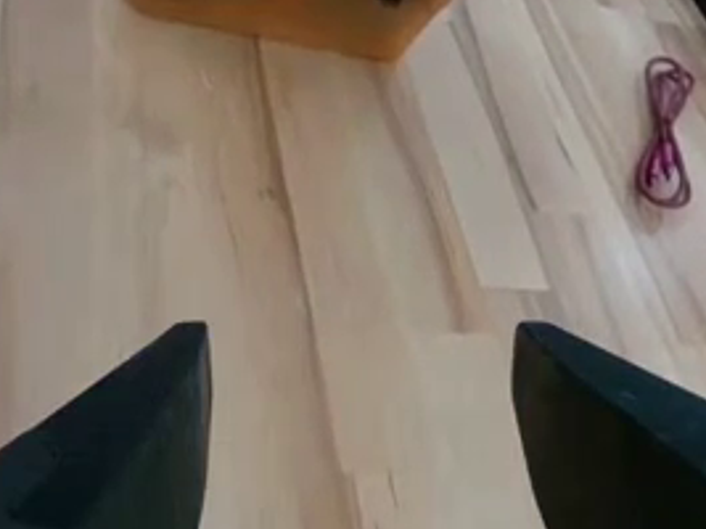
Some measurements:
The scene depth at the surface at (347, 480) is 34.3 centimetres.
The camera's distance to the surface at (130, 448) comes out to 7.0 centimetres.
The image puts the surface at (173, 138) at a depth of 40.6 centimetres.
